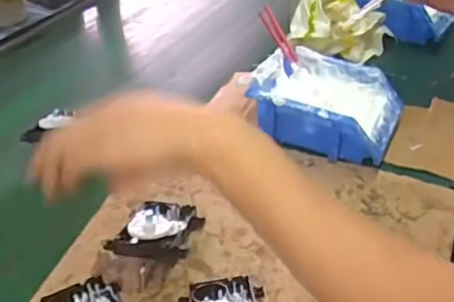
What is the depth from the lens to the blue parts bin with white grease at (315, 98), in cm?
76.0
